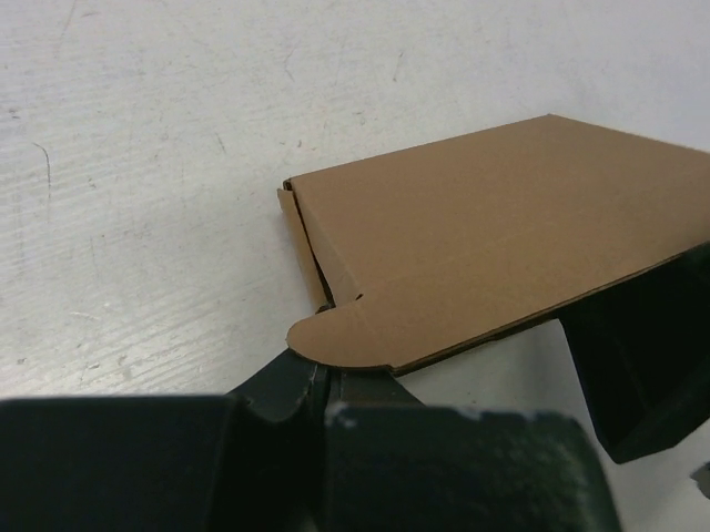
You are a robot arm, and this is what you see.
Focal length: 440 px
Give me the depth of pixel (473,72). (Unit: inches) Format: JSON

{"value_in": 9.9}

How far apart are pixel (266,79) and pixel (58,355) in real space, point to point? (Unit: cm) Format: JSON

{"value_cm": 14.9}

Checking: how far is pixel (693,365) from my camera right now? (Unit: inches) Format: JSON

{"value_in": 4.5}

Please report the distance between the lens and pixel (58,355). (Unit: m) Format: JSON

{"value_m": 0.152}

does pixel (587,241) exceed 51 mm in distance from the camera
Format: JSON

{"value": true}

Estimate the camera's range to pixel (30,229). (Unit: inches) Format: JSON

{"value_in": 6.3}

